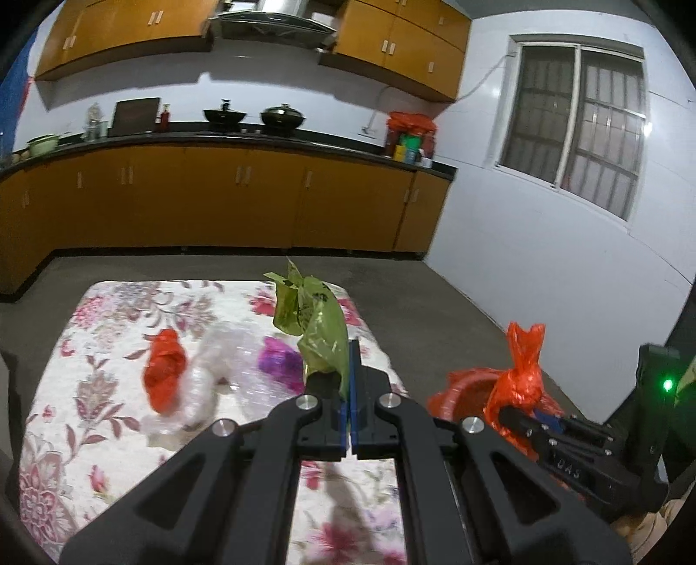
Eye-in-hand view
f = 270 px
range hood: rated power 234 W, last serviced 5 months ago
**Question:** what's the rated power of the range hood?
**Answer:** The range hood is rated at 234 W.

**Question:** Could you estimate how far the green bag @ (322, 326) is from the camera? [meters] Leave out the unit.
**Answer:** 0.11

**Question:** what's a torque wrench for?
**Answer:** It tightens a bolt or nut to a set torque so it's neither too loose nor too tight.

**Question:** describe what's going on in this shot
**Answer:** A gripper holds a green plastic bag over a floral-covered table with other plastic bags on it, in a kitchen with brown cabinets, while another gripper at the right holds a red bag.

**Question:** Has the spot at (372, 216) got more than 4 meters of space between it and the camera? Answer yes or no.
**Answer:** no

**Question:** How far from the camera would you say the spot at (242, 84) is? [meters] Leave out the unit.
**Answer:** 1.48

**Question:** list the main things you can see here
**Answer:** Plastic bags, a floral tablecloth, two black grippers, a red basin, brown cabinets, cookware on a counter, a range hood and a barred window.

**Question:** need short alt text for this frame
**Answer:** Grippers handling plastic bags in a kitchen

